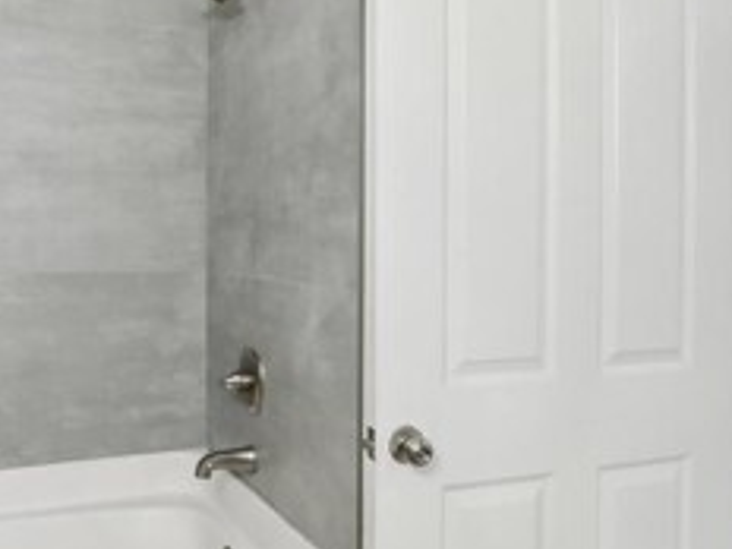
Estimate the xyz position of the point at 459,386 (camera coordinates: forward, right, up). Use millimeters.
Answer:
(1303, 148, -184)

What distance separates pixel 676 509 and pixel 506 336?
54cm

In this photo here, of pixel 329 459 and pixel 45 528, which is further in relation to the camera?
pixel 45 528

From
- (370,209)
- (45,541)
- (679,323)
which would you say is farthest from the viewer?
(45,541)

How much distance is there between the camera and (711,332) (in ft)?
5.06

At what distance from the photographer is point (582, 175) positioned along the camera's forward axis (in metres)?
1.37

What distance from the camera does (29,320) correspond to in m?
2.05

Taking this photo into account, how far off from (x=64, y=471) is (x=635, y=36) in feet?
5.99

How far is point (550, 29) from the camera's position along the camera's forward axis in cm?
133

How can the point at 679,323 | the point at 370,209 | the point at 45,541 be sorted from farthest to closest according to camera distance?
the point at 45,541, the point at 679,323, the point at 370,209

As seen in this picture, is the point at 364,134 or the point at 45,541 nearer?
the point at 364,134

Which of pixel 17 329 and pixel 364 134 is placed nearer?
pixel 364 134

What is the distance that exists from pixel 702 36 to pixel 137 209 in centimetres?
152

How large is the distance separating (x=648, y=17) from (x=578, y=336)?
23.8 inches

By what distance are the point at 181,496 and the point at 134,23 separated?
1.39m

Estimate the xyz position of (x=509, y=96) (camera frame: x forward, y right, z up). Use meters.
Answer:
(1.30, 0.24, 0.31)

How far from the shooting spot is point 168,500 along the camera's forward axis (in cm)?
215

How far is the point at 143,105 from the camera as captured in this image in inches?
84.7

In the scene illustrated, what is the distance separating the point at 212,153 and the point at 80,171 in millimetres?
388

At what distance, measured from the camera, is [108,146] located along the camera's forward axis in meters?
2.11

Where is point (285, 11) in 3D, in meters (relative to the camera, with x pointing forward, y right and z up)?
(1.68, -0.20, 0.62)

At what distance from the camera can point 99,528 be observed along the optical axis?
2.07m

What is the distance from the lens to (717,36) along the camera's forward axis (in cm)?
149
